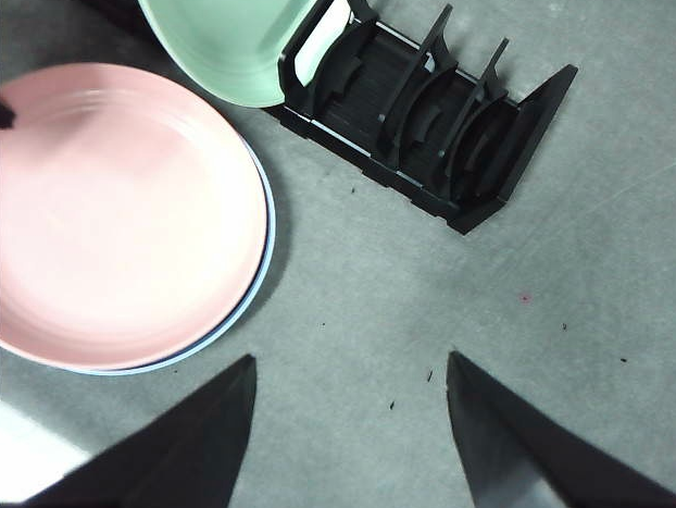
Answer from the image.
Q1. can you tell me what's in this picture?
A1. a pink plate stacked on a blue one, a pale green plate and a black dish rack sit on a grey surface, with dark gripper fingers at the bottom.

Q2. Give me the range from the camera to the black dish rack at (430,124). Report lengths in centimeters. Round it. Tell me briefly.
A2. 39 cm.

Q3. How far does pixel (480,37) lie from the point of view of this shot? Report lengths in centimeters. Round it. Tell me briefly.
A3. The camera is 43 cm from pixel (480,37).

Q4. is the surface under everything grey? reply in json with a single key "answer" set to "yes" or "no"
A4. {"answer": "yes"}

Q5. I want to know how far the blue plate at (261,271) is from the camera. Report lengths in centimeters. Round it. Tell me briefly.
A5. I'd say 34 cm.

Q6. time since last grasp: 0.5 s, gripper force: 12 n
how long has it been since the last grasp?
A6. 0.5 s

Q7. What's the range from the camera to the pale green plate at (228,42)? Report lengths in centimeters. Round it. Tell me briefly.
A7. I'd say 34 cm.

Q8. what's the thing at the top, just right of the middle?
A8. it's a black rack with upright dividers, like a dish rack.

